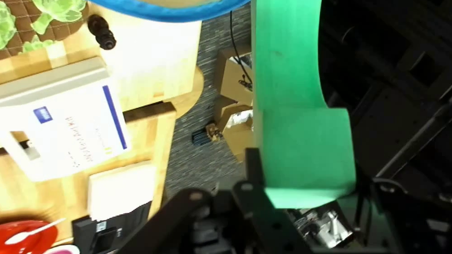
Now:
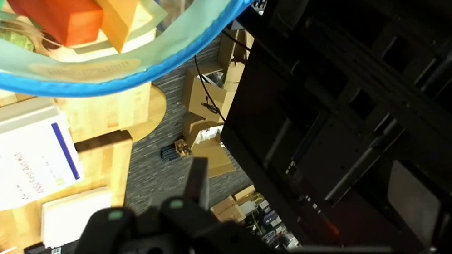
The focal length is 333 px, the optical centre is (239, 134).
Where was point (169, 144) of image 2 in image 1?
[201, 128]
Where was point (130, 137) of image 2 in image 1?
[173, 109]
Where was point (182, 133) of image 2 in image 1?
[213, 117]
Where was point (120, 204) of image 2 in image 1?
[162, 180]
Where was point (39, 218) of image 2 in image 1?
[86, 190]
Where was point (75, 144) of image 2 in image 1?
[123, 112]
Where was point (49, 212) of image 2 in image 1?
[95, 184]
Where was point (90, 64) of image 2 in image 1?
out of view
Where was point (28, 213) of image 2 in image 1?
[75, 184]
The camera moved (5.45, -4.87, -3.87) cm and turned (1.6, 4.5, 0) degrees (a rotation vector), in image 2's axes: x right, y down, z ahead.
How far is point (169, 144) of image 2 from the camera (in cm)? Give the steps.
Match in image 1: (201, 128)
Lens distortion: small
With the camera's turn undone = (201, 128) rotated by (-1.6, -4.5, 0) degrees = (174, 137)
Shift in y = 137 - 144 = -7 px, too small to triangulate
Estimated depth ≈ 222.8 cm
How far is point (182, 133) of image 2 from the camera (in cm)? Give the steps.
Match in image 1: (213, 117)
Lens distortion: small
With the camera's turn undone = (213, 117) rotated by (-1.6, -4.5, 0) degrees = (187, 126)
Shift in y = 126 - 133 = -7 px, too small to triangulate
Estimated depth ≈ 221.9 cm
